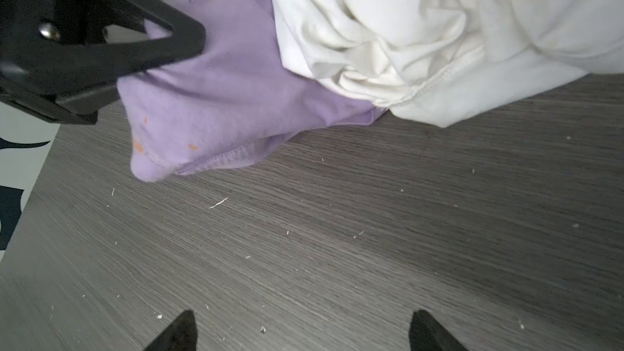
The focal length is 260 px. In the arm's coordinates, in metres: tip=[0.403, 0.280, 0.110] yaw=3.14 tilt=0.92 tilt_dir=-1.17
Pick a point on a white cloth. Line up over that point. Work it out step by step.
White cloth: pixel (437, 31)
Where the gripper would land: (369, 298)
Gap right in the picture: about 0.064 m
Gap up in the picture: about 0.123 m
Picture right, in the arm's axes = (cos(yaw), sin(yaw)) = (cos(3.14), sin(3.14)) = (-1.000, 0.002)
Picture up, in the arm's axes = (-sin(yaw), cos(yaw)) = (-0.002, -1.000)
Move = gap right * picture right + gap up * picture up = 0.064 * (-1.000, 0.002) + 0.123 * (-0.002, -1.000) = (-0.064, -0.123) m
Goal = tip + move = (0.403, 0.280) + (-0.064, -0.123) = (0.339, 0.157) m
Length of the move = sqrt((-0.064)^2 + (-0.123)^2) = 0.139 m
Lined up before moving (within 0.02 m)? 0.139 >= 0.02, so no
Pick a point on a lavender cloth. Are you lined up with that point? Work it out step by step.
Lavender cloth: pixel (213, 109)
Where the gripper would land: (369, 298)
Gap right in the picture: about -0.044 m
Gap up in the picture: about 0.090 m
Picture right, in the arm's axes = (cos(yaw), sin(yaw)) = (cos(3.14), sin(3.14)) = (-1.000, 0.002)
Picture up, in the arm's axes = (-sin(yaw), cos(yaw)) = (-0.002, -1.000)
Move = gap right * picture right + gap up * picture up = -0.044 * (-1.000, 0.002) + 0.090 * (-0.002, -1.000) = (0.044, -0.090) m
Goal = tip + move = (0.403, 0.280) + (0.044, -0.090) = (0.447, 0.190) m
Length of the move = sqrt(0.044^2 + (-0.090)^2) = 0.100 m
Lined up (within 0.02 m)? 0.100 >= 0.02, so no
